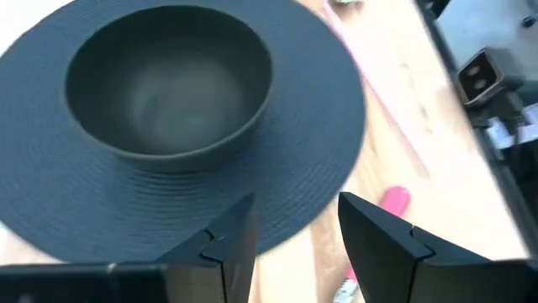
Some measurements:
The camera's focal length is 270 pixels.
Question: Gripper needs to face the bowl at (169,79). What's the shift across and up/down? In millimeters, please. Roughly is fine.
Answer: Left by 106 mm, then up by 34 mm

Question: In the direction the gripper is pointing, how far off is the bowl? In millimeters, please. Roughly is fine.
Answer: 166 mm

